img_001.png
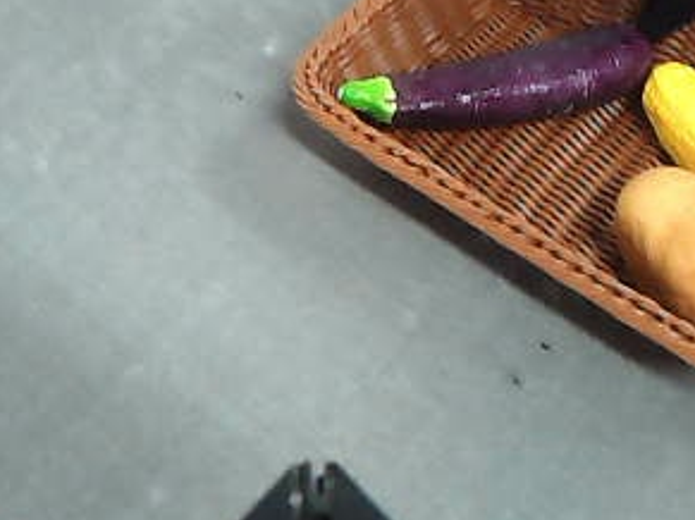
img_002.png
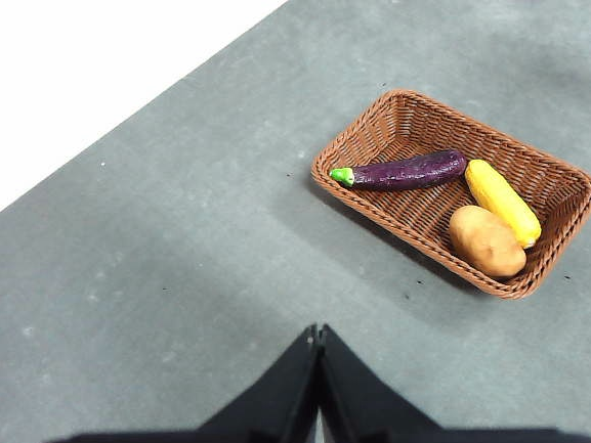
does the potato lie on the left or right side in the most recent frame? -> Right
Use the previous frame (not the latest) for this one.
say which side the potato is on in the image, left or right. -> Right
